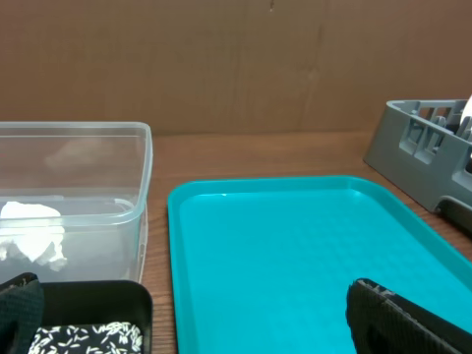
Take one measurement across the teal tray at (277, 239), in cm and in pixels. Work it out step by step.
Real span ≈ 30.5 cm
Edges: (172, 267), (468, 262)
Span in the image = √((468 - 172)² + (267 - 262)²) = 296 px
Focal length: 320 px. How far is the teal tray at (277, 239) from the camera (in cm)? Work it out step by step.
Distance from the camera = focal length · real span / span in the image = 320 · 30.5 / 296 = 33.0 cm
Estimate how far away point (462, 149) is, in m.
0.38
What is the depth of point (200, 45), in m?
0.54
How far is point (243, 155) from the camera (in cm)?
54.8
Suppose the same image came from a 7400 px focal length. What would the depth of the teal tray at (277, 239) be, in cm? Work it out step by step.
Distance from the camera = focal length · real span / span in the image = 7400 · 30.5 / 296 = 762.5 cm
